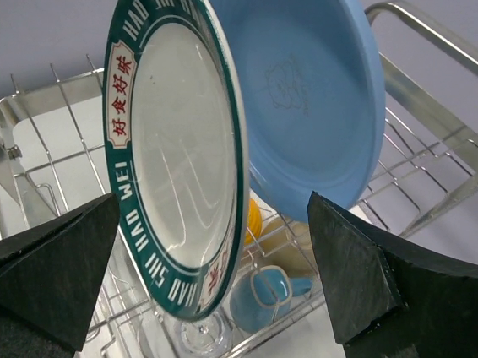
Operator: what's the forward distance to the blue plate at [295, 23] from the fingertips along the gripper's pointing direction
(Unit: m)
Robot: 0.117
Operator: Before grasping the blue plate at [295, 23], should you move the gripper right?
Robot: Yes
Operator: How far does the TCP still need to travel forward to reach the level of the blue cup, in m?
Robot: 0.049
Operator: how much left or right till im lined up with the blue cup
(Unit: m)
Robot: 0.050 right
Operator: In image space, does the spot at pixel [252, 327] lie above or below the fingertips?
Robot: Below
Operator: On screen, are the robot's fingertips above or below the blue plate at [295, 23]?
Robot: Below
